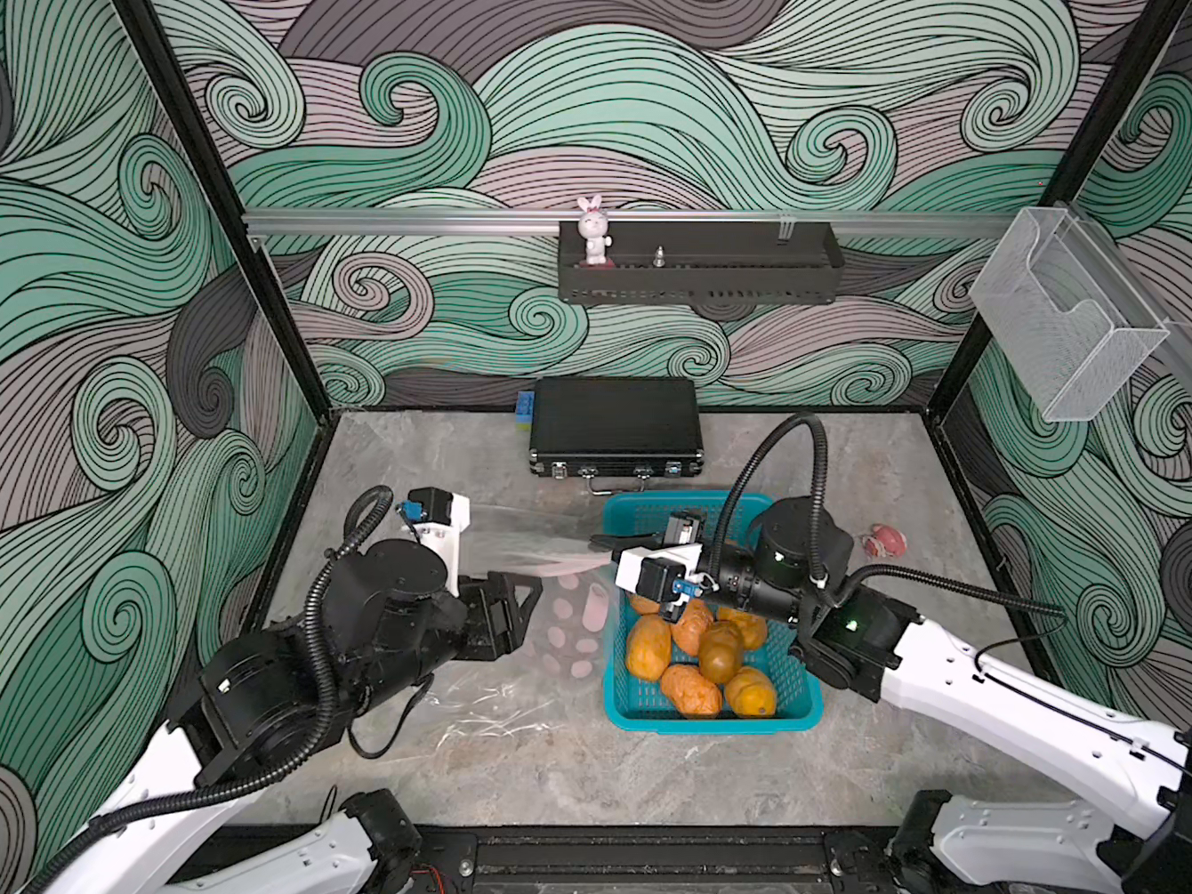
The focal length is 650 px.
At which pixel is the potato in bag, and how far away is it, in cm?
(720, 653), 82.8 cm
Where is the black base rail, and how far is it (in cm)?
(515, 865), 76.0 cm
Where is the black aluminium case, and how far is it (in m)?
(569, 414), 1.166 m
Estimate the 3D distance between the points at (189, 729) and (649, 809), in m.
0.572
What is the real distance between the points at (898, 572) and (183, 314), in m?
0.929
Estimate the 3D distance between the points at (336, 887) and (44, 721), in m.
0.351
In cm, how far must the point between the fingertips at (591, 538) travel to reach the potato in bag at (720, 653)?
30.8
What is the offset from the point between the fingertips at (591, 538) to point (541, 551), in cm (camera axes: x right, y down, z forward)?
-4.8, 1.3, 0.1
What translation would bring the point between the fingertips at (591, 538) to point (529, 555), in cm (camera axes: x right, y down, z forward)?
-5.9, 1.6, -0.2
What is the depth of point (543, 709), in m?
0.871
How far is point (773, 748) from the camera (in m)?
0.842
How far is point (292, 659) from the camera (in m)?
0.426
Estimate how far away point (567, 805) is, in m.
0.797
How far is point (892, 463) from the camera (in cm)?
115.8
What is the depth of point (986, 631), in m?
0.949
